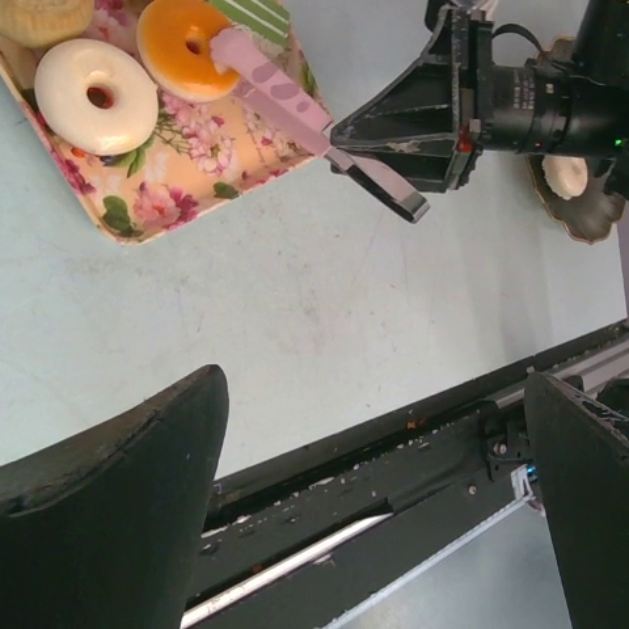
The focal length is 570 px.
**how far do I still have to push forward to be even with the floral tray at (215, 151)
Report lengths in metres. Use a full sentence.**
Ignoring sideways offset, the floral tray at (215, 151) is ahead of the fingertips along the gripper's pointing direction by 0.279 metres.

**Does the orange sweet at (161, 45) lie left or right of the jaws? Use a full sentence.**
With respect to the fingers, the orange sweet at (161, 45) is located on the left.

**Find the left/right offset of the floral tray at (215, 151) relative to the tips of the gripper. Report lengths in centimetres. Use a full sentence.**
The lateral offset of the floral tray at (215, 151) from the gripper fingertips is 11.9 centimetres left.

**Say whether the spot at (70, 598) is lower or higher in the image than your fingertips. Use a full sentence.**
The spot at (70, 598) is lower in the image.

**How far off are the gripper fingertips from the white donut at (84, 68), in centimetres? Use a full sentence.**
The white donut at (84, 68) sits 29.9 centimetres from the gripper's fingertips.

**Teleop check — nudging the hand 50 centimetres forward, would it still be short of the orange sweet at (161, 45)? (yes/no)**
no

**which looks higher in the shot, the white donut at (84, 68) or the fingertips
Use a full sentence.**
In the shot, the white donut at (84, 68) appears higher than the fingertips.

